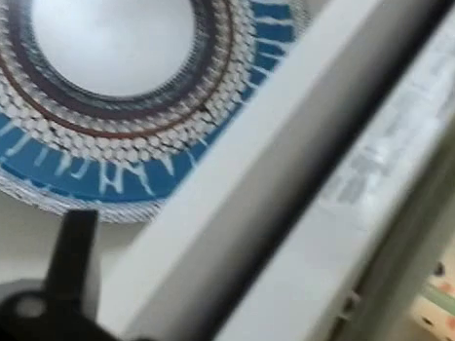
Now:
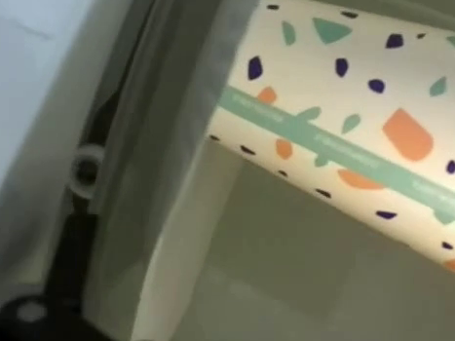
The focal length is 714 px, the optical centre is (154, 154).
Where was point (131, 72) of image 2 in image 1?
[382, 256]
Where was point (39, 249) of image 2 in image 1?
[325, 338]
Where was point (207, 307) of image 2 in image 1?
out of view
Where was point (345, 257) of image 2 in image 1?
out of view
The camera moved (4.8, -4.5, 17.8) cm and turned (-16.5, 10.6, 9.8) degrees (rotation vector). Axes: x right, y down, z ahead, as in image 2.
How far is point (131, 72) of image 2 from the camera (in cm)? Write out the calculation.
Same point in image 1: (382, 256)
Lens distortion: small
Corrected for the turn = (382, 256) rotated by (16.5, -10.6, -9.8) degrees = (240, 21)
Disparity in x = 240 − 131 = 109 px
Pixels from centre = 240 − 154 = 86 px
Depth = (focal length × move right − pixels from centre × move ahead) ÷ disparity = (714 × 4.8 − 86 × 17.8) ÷ 109 = (3427.2 − 1530.8) ÷ 109 = 1896.4 ÷ 109 = 17.4 cm
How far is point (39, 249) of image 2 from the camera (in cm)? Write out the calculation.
Same point in image 1: (325, 338)
Lens distortion: small
Corrected for the turn = (325, 338) rotated by (16.5, -10.6, -9.8) degrees = (197, 108)
Disparity in x = 197 − 39 = 158 px
Pixels from centre = 197 − 154 = 43 px
Depth = (focal length × move right − pixels from centre × move ahead) ÷ disparity = (714 × 4.8 − 43 × 17.8) ÷ 158 = (3427.2 − 765.4) ÷ 158 = 2661.8 ÷ 158 = 16.8 cm
